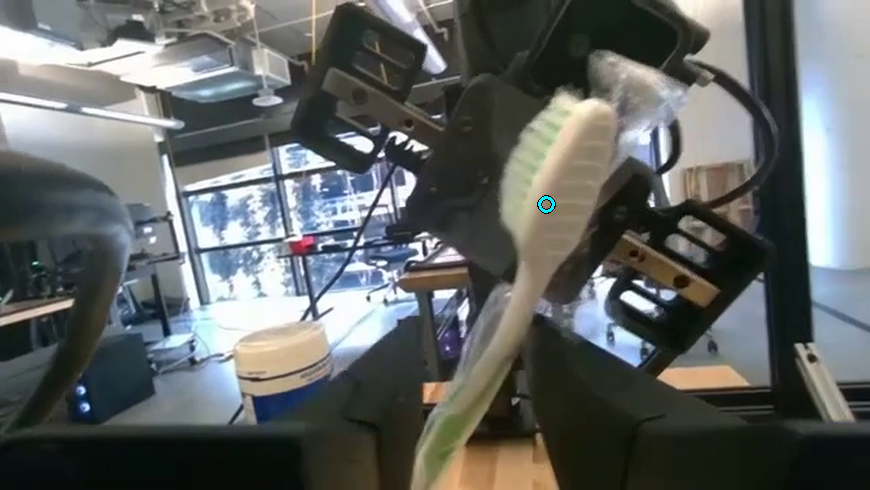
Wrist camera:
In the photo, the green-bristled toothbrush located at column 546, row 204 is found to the right of the gripper.
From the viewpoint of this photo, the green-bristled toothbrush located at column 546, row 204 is 4 in away.
